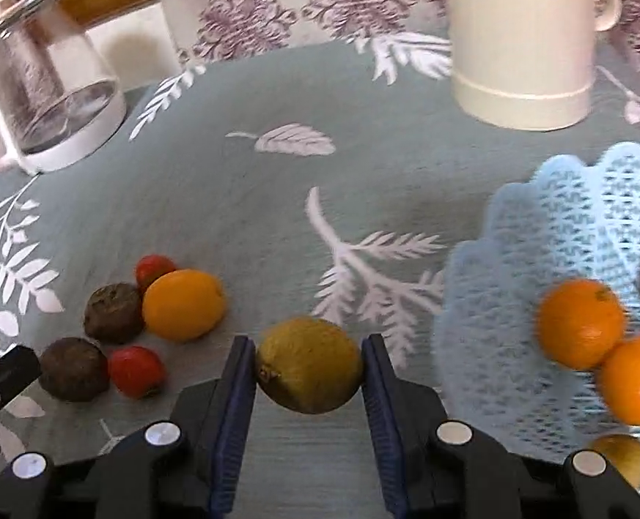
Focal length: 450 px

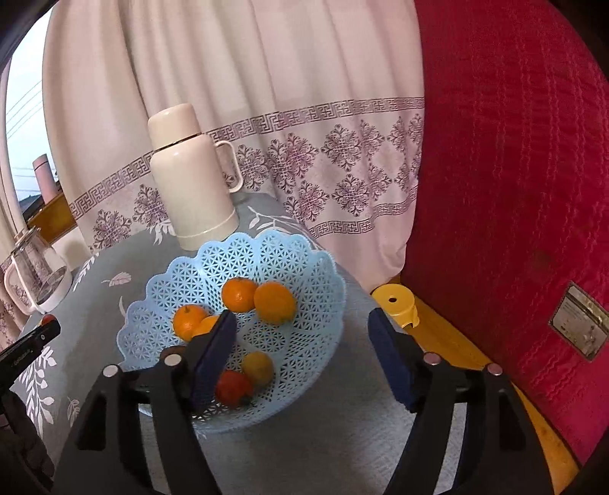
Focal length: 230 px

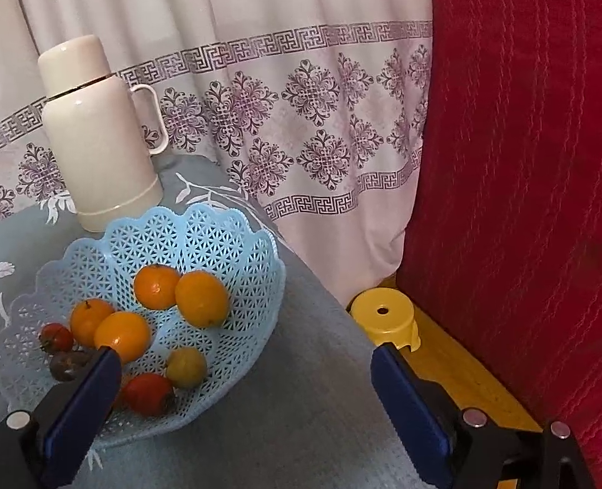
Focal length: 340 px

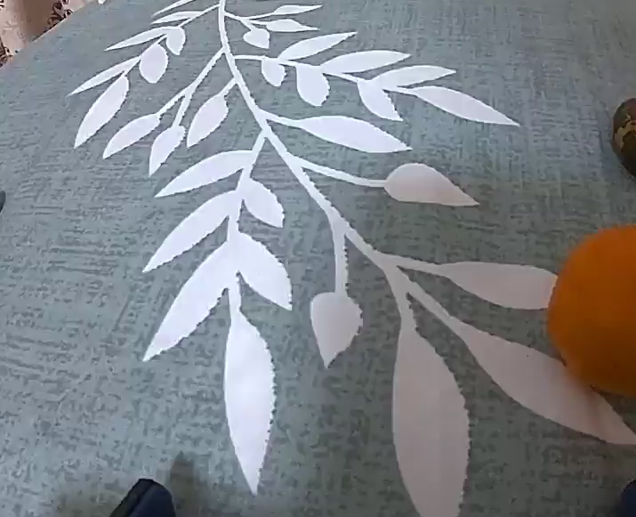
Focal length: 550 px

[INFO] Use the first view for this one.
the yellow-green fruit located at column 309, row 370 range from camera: 11 cm.
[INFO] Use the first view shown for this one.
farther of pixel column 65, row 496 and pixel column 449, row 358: Pixel column 449, row 358.
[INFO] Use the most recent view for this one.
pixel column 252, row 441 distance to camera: 12 cm.
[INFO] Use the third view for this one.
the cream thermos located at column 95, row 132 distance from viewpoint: 33 cm.
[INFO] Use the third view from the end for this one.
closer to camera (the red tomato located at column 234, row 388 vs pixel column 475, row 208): The red tomato located at column 234, row 388.
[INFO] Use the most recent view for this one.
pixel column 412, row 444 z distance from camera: 11 cm.
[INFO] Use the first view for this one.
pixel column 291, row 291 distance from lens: 25 cm.
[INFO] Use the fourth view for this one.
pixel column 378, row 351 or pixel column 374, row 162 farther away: Pixel column 374, row 162.
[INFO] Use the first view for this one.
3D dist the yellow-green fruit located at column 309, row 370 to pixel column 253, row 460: 10 cm.
